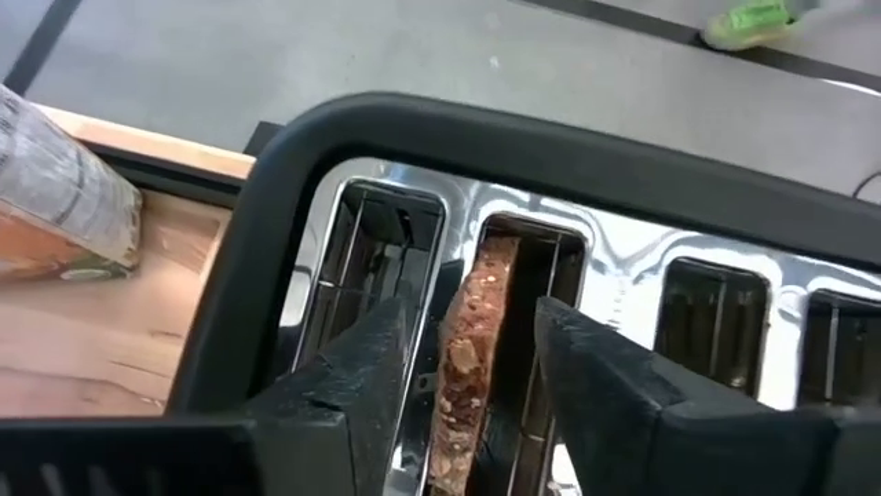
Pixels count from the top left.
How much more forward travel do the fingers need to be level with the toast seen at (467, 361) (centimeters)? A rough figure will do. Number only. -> 1
